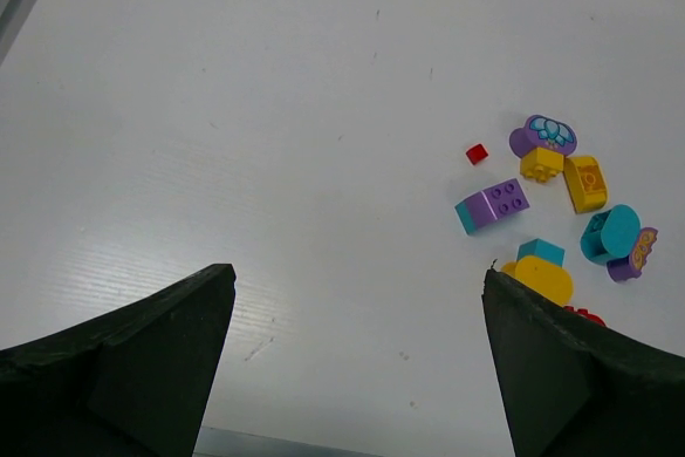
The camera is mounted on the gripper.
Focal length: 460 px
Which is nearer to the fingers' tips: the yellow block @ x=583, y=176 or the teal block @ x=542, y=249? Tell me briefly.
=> The nearer one: the teal block.
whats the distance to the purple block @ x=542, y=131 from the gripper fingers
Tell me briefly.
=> 0.390 metres away.
